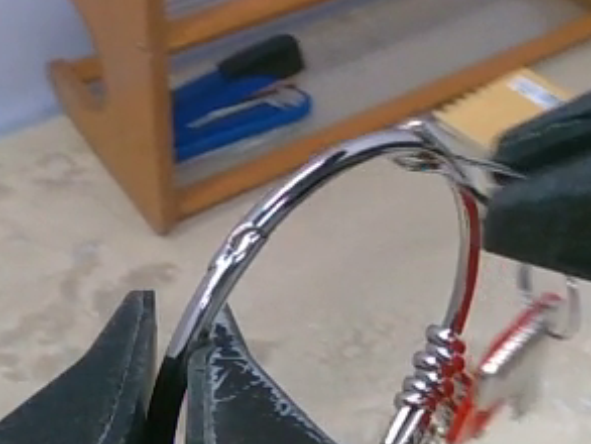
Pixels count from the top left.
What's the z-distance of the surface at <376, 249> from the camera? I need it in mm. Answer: Close to 536mm.
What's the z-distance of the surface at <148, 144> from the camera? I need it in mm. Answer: Close to 468mm.
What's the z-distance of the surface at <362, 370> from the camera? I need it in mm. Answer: Close to 470mm.
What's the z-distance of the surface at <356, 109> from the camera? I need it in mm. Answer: Close to 628mm.
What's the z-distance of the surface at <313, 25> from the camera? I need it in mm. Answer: Close to 709mm.
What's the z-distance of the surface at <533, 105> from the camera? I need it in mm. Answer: Close to 633mm.
